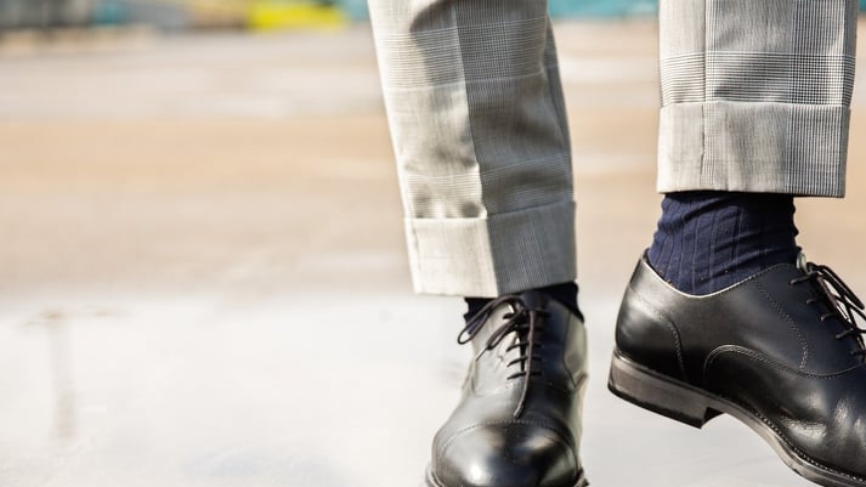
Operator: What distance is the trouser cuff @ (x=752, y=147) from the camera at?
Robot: 4.0 ft
